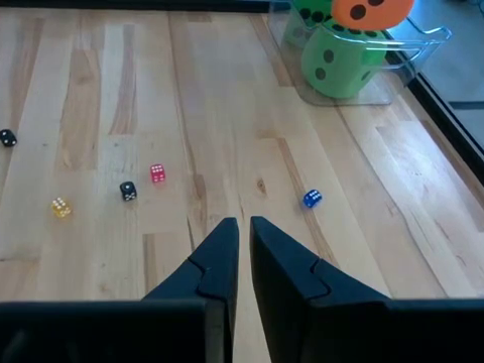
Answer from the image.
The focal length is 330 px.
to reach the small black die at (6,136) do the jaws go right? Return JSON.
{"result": false}
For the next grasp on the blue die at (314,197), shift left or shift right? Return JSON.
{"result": "right"}
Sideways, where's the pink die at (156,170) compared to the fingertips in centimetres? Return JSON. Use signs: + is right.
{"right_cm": -7.6}
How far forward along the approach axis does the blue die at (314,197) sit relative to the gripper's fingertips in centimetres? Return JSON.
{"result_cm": 21.7}
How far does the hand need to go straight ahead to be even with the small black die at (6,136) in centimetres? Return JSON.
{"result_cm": 24.0}
